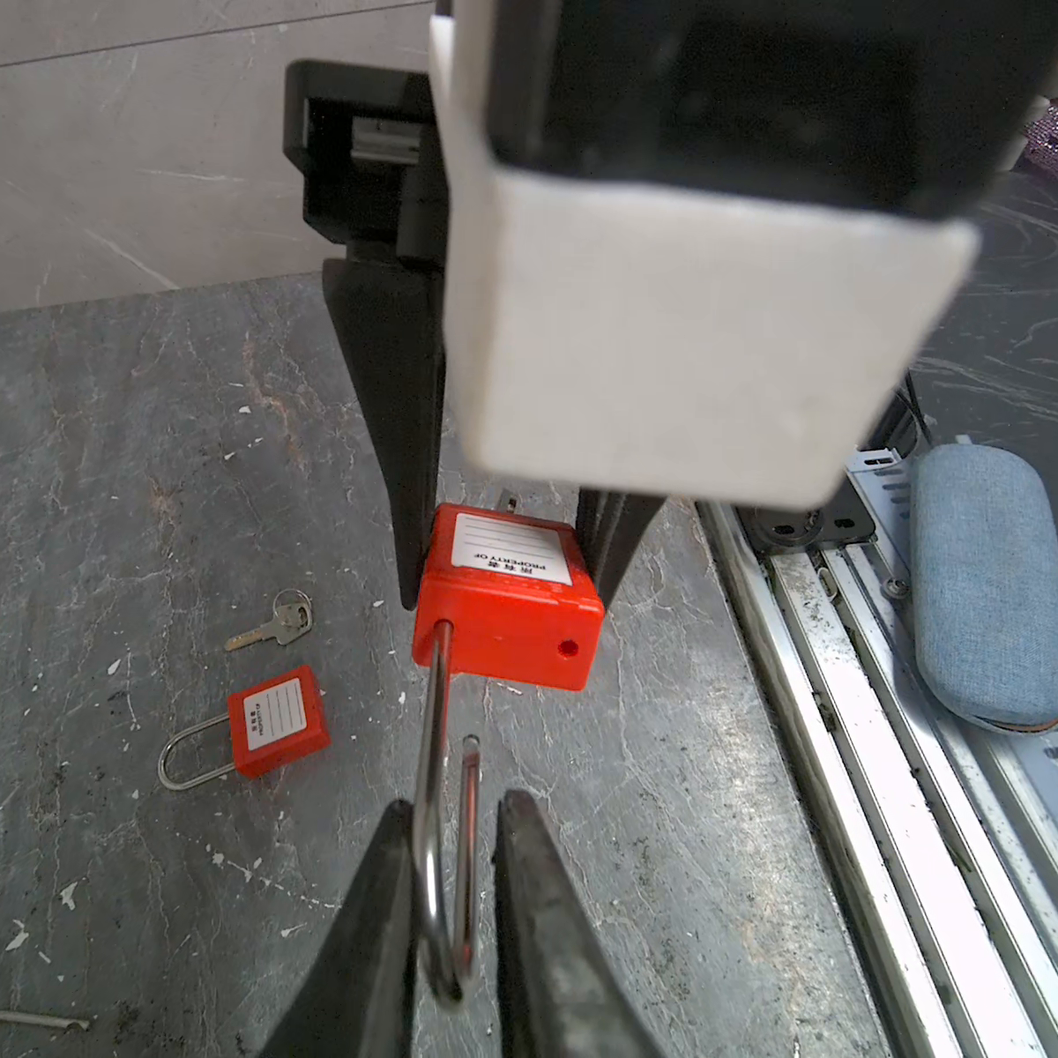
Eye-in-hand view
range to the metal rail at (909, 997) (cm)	23.4
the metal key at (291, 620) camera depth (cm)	35.9
